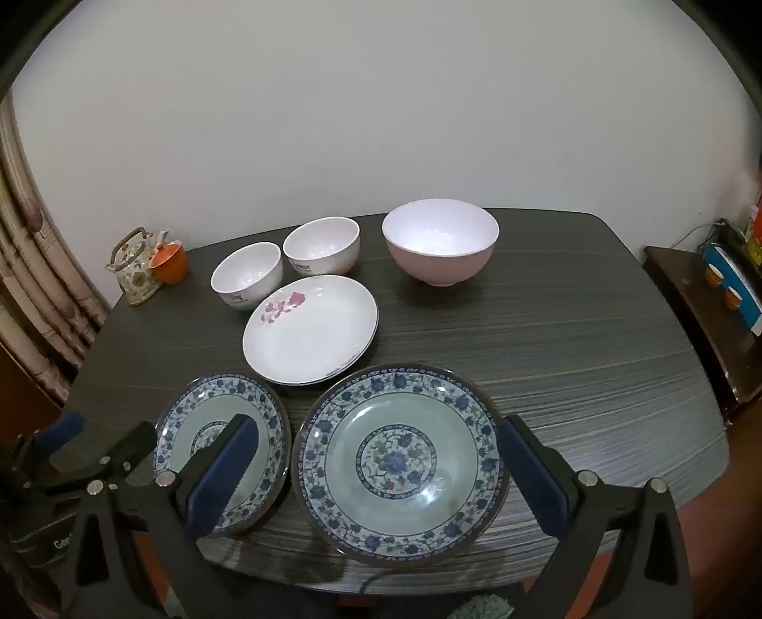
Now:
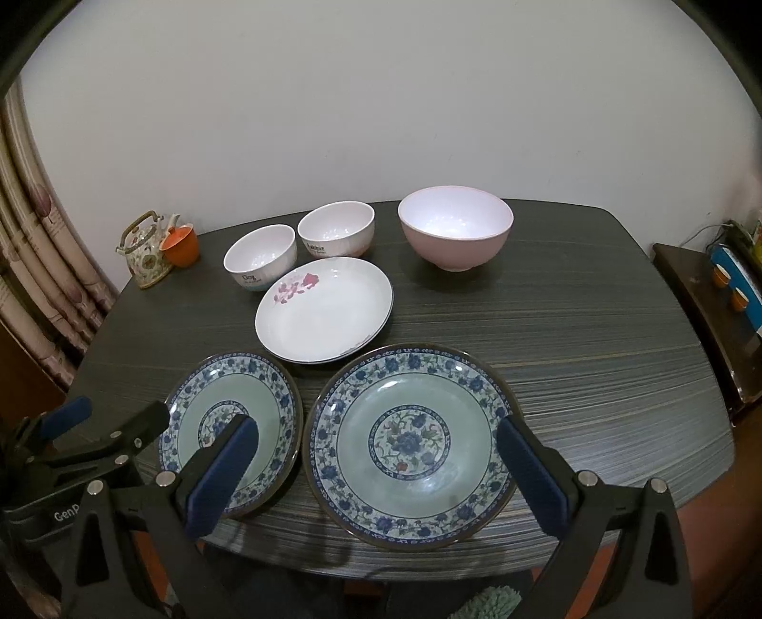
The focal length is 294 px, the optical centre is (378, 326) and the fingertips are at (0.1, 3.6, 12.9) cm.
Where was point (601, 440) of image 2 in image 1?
[589, 454]
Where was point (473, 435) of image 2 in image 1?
[459, 453]
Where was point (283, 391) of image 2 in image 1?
[271, 412]
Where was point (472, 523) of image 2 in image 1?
[458, 540]
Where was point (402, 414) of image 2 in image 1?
[388, 434]
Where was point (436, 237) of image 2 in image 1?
[421, 254]
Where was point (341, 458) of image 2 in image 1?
[329, 478]
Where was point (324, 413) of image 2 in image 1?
[311, 434]
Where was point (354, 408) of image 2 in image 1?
[340, 428]
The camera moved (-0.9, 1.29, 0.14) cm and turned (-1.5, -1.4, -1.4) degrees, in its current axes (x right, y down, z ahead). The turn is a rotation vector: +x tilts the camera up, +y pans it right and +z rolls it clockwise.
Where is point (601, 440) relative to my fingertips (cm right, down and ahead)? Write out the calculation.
Same point in image 1: (589, 454)
Lens distortion: too large to triangulate
Depth ≈ 21.2 cm
Right of the camera ≈ 22.1 cm
Down from the camera ≈ 11.3 cm
Offset = (right, down, depth) - fingertips = (22.1, 11.3, 21.2) - (0.1, 3.6, 12.9) = (22.0, 7.7, 8.3) cm
Between the fingers? no
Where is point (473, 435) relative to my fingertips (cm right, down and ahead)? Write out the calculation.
Same point in image 1: (459, 453)
Lens distortion: too large to triangulate
Depth ≈ 23.6 cm
Right of the camera ≈ 8.3 cm
Down from the camera ≈ 9.5 cm
Offset = (right, down, depth) - fingertips = (8.3, 9.5, 23.6) - (0.1, 3.6, 12.9) = (8.2, 5.9, 10.7) cm
Between the fingers? no
